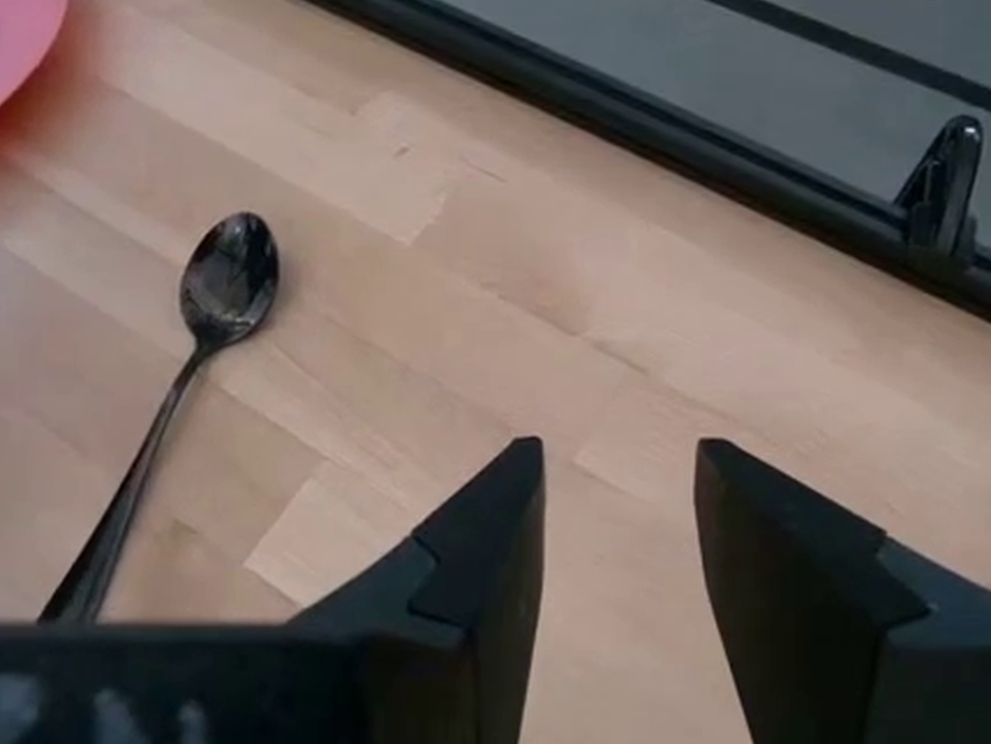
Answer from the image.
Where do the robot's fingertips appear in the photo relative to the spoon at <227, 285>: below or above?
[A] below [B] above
A
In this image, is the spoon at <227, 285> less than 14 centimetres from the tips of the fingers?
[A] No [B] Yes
A
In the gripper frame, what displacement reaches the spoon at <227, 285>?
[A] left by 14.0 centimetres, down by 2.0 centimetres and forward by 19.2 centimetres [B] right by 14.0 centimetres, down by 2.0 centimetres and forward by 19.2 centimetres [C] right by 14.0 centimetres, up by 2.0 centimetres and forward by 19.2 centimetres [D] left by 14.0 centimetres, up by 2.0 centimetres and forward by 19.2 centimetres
A
